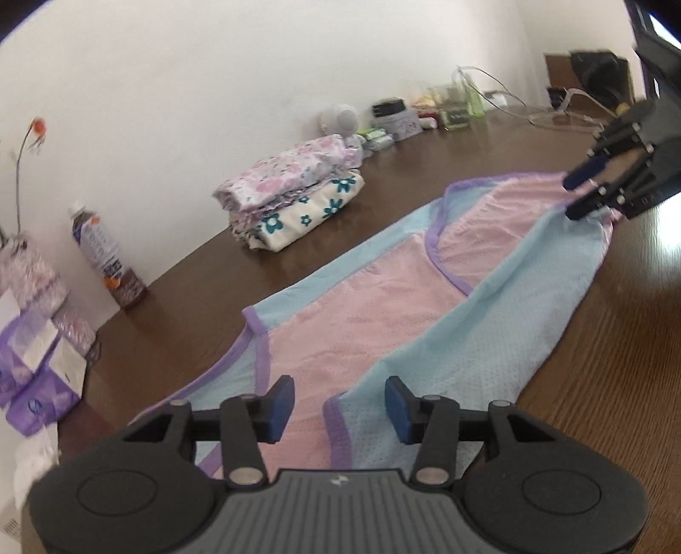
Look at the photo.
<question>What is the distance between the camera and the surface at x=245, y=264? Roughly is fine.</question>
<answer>As far as I can tell, the surface at x=245, y=264 is 16 inches from the camera.</answer>
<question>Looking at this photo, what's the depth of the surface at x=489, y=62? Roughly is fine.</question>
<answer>The camera is separated from the surface at x=489, y=62 by 32 inches.</answer>
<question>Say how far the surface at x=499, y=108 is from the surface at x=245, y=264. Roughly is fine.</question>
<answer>In the real scene, the surface at x=499, y=108 and the surface at x=245, y=264 are separated by 33 inches, point to point.</answer>
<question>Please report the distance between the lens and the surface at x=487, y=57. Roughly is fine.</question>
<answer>From the lens, the surface at x=487, y=57 is about 32 inches away.</answer>
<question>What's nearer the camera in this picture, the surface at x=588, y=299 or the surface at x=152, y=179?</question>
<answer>In the comparison between the surface at x=588, y=299 and the surface at x=152, y=179, the closer to the camera is the surface at x=588, y=299.</answer>
